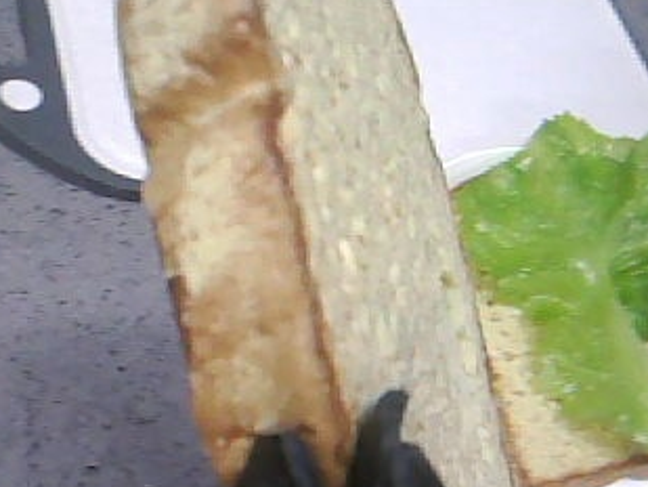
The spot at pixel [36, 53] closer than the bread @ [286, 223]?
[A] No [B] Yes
[A]
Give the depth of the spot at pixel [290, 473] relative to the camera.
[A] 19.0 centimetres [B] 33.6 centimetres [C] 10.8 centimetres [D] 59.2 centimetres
[C]
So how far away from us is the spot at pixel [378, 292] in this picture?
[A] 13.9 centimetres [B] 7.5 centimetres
[A]
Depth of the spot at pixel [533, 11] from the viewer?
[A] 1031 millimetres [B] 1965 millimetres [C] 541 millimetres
[C]
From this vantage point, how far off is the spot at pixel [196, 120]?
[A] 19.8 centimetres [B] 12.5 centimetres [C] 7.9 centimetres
[B]
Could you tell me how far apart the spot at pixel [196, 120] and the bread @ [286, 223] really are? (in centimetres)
1.7 centimetres
